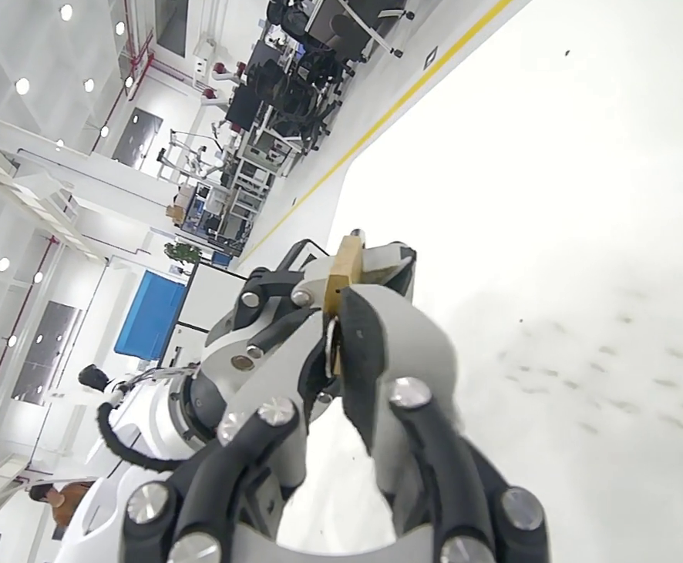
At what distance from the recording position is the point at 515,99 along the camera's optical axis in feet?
1.047

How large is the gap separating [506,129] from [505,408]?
0.738 feet

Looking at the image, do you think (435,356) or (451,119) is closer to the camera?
(435,356)

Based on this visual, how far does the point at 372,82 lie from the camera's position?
11.449 ft

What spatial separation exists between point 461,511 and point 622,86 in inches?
10.79

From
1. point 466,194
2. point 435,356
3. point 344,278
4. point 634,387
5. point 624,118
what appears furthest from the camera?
point 466,194

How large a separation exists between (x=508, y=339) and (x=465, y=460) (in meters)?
0.185

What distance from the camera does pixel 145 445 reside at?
0.733 ft

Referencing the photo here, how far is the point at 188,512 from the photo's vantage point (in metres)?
0.061

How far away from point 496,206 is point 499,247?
1.50 inches

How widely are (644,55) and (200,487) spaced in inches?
12.20

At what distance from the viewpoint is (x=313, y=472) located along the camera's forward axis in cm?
41.6

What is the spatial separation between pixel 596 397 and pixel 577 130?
17.1 cm

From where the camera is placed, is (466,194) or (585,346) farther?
(466,194)

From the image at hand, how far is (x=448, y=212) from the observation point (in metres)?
0.348

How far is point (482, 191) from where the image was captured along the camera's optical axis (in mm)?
315

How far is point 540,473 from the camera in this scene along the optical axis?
19.0 centimetres

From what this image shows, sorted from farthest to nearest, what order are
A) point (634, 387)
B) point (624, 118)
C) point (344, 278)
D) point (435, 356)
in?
point (624, 118), point (634, 387), point (344, 278), point (435, 356)

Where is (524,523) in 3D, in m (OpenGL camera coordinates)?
(0.033, -0.043, -0.063)

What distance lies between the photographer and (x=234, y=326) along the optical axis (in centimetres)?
18.3

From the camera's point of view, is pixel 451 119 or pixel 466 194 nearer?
pixel 466 194

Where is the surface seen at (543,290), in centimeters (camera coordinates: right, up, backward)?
(12.2, -0.5, -22.9)

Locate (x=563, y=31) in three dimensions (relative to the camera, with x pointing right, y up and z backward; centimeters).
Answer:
(17.0, 19.2, -29.4)
